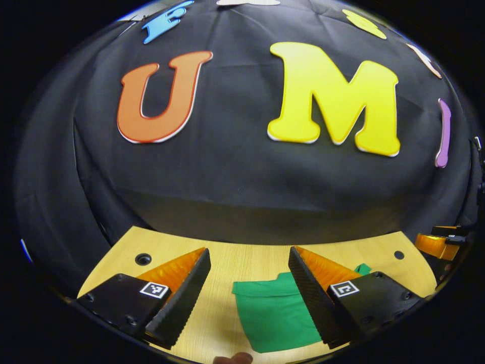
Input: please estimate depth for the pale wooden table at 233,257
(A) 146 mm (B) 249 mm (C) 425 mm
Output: C
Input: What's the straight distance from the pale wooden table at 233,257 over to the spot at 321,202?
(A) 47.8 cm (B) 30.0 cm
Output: B
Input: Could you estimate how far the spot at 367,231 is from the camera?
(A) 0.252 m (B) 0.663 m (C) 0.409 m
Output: C
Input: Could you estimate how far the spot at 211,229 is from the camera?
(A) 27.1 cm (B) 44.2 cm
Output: B
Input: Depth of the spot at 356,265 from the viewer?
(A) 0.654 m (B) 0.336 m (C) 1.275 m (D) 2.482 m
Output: B
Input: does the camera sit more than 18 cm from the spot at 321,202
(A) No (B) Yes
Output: B
